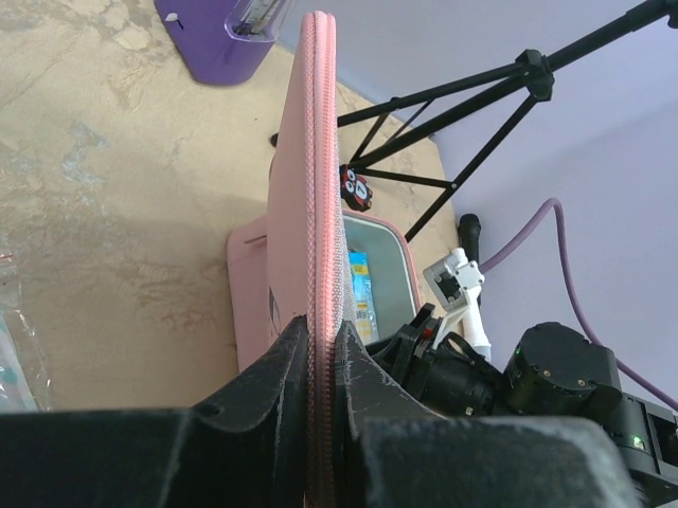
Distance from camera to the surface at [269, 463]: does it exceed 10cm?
nope

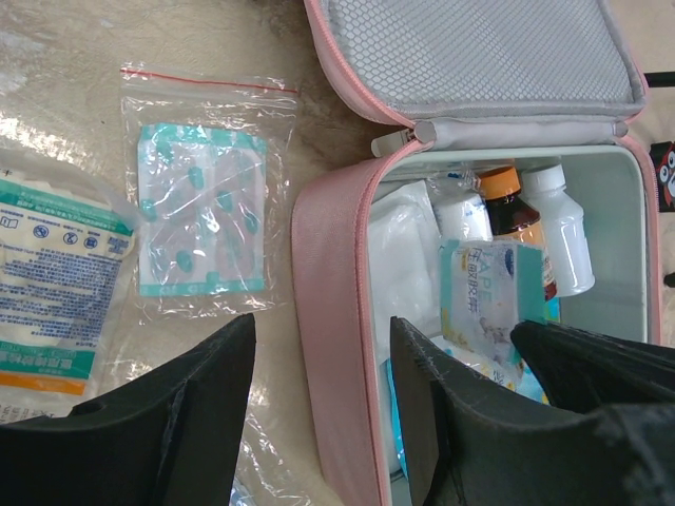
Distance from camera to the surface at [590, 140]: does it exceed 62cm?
nope

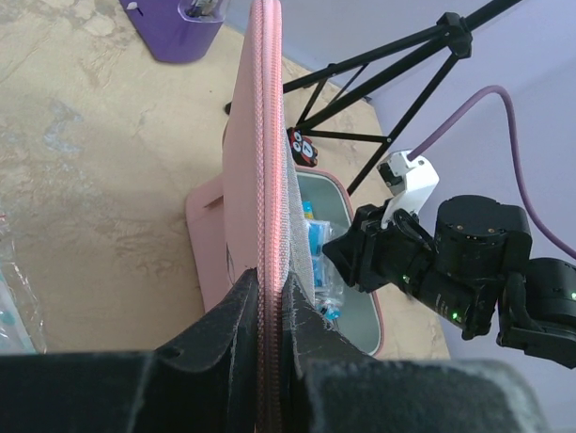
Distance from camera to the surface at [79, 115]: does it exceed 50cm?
nope

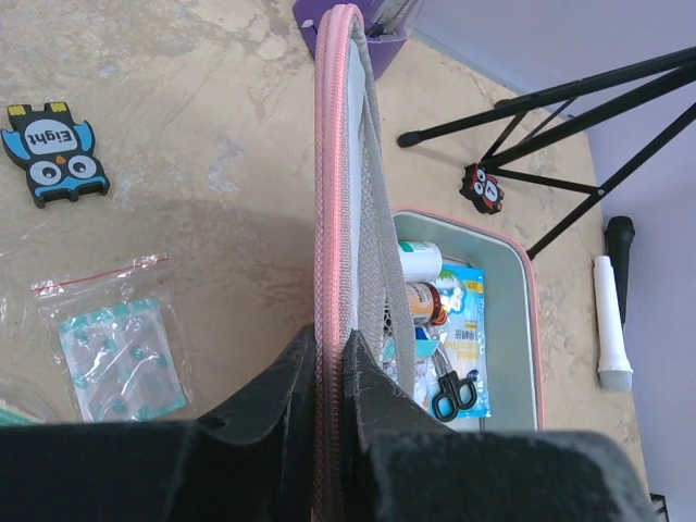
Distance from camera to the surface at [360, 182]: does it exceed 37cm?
nope

